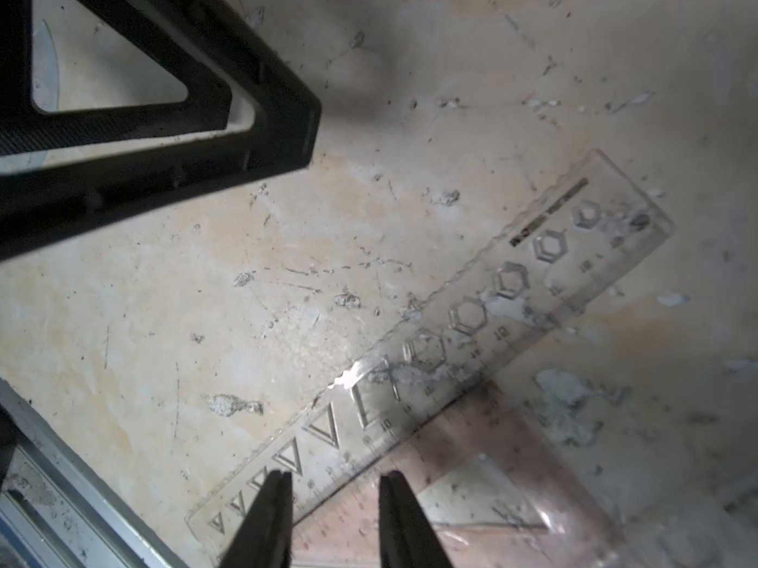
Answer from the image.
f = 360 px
<question>How long does the stencil ruler at (593, 225) measure from end to end? Measure in cm. A rough figure will do. Leave out the unit.</question>
<answer>21</answer>
<question>What distance separates the stencil ruler at (593, 225) from the camera? Measure in cm. A rough figure will do. Leave out the unit.</question>
<answer>11</answer>
